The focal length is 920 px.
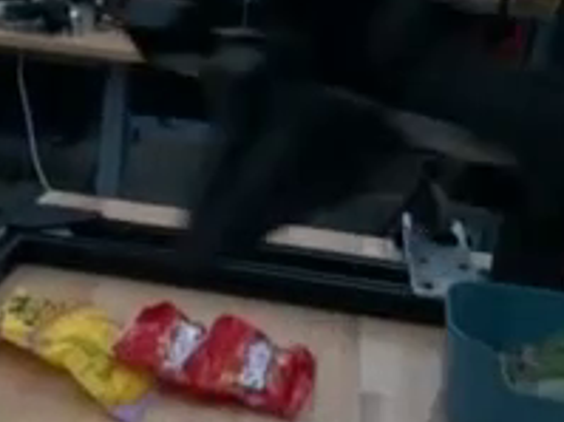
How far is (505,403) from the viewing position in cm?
48.3

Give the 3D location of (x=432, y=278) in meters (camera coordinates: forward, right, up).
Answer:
(0.667, 0.105, -0.050)

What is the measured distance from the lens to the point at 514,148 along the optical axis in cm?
29.1

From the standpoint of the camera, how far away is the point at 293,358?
54.1cm

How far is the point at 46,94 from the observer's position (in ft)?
9.17

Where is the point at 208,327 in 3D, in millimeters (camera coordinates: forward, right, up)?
(593, -49, -76)

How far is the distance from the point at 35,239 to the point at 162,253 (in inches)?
3.67

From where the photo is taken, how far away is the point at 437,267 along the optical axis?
0.70 m

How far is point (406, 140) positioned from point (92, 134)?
2.62 meters

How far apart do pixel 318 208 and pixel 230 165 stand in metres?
0.04

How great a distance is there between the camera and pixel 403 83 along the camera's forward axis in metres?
0.32

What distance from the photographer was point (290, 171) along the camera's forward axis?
1.096 ft

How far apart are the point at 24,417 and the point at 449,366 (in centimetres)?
22.8

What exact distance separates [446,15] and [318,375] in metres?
0.27

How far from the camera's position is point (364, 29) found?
0.32 metres

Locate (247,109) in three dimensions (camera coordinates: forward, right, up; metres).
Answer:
(0.338, -0.013, 0.036)

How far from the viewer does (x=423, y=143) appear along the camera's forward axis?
32.5cm

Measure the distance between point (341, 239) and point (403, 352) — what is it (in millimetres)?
190
